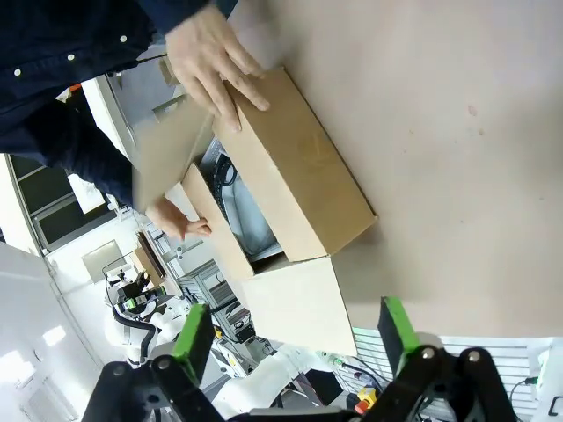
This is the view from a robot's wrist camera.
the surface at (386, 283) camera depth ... 51.2 cm.
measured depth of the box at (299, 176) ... 40.9 cm.
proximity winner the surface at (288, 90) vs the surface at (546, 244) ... The surface at (546, 244).
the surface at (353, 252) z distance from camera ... 55.1 cm.
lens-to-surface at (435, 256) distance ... 39.2 cm.
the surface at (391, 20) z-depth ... 27.4 cm.
